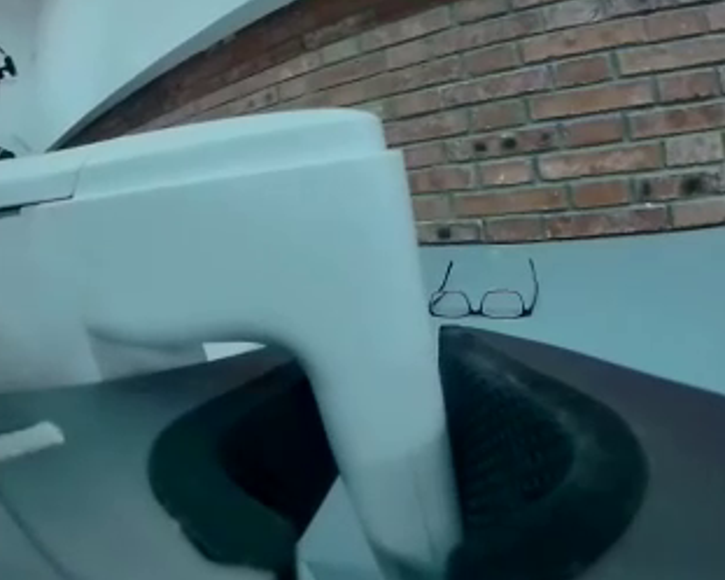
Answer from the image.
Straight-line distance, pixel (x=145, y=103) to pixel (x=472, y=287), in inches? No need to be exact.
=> 64
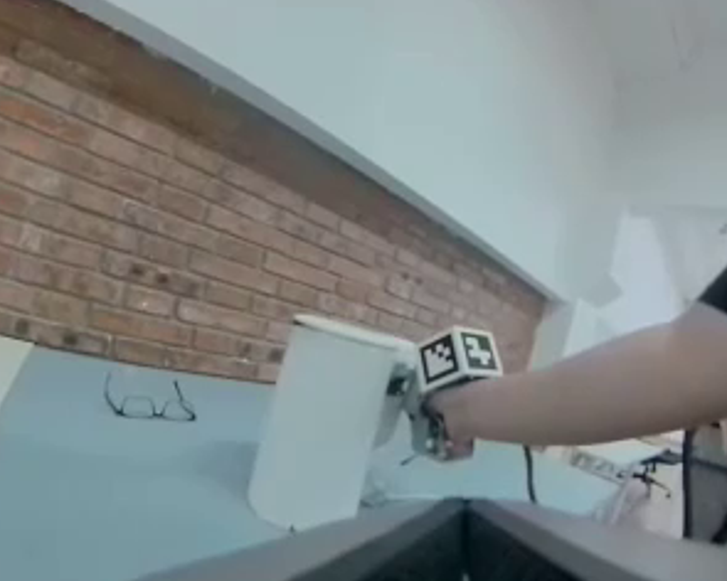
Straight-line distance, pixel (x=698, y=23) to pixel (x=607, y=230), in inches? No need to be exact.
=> 58
